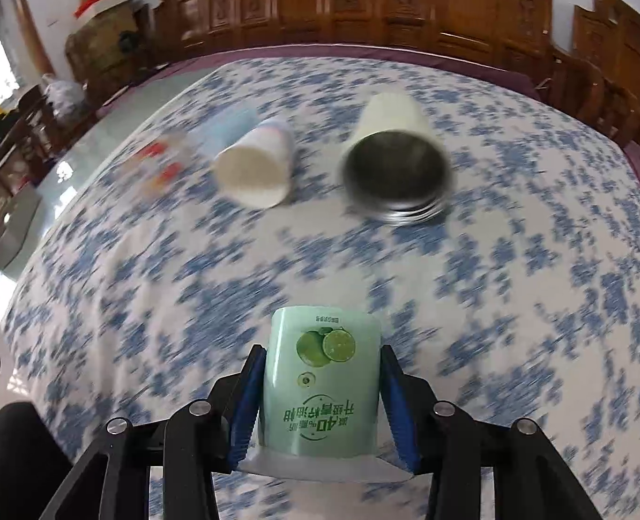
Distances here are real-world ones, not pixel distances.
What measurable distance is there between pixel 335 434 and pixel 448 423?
0.128ft

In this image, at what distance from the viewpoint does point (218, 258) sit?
0.25 metres

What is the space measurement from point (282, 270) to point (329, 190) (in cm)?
9.7

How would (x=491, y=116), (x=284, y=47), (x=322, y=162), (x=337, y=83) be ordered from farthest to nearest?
(x=284, y=47) > (x=337, y=83) > (x=491, y=116) > (x=322, y=162)

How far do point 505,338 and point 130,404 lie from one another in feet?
0.99

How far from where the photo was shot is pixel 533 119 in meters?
0.35

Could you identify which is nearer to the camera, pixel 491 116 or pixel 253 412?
pixel 253 412

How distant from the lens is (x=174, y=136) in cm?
30.0

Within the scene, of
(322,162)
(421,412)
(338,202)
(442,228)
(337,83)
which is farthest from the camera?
(337,83)

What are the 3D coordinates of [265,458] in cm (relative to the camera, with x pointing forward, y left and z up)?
(8.3, 2.0, -6.9)

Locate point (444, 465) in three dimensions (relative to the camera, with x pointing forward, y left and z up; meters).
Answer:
(0.051, -0.030, -0.048)

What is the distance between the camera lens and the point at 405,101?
0.23m

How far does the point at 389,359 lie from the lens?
0.10 m

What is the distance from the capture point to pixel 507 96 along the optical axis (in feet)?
1.32

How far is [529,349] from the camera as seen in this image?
0.554ft

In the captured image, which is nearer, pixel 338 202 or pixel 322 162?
pixel 338 202

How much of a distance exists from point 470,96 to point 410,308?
42.1 cm

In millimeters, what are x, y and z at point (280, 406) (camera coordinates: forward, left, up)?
(90, 14, -50)

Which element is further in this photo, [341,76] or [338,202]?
[341,76]

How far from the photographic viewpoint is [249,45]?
3.708ft

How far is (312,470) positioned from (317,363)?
0.04 metres

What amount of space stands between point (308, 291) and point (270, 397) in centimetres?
12.9

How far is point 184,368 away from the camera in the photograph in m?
0.19
